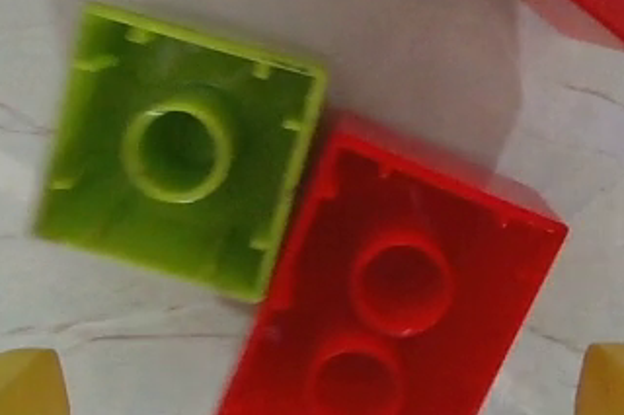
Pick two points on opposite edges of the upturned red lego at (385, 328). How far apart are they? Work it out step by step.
Physical span ~ 3.2 cm
Endpoints: (271, 281), (496, 374)
Span in the image = sqrt((496 - 271)**2 + (374 - 281)**2) = 243 px
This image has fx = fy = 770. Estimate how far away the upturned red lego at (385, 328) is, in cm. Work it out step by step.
Distance from the camera = focal length * physical span / span in the image = 770 * 3.2 / 243 = 10.1 cm
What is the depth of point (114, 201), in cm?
10.9
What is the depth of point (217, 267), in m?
0.103
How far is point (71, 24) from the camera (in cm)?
11.8
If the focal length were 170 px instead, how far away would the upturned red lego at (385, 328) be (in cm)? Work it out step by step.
Distance from the camera = focal length * physical span / span in the image = 170 * 3.2 / 243 = 2.2 cm
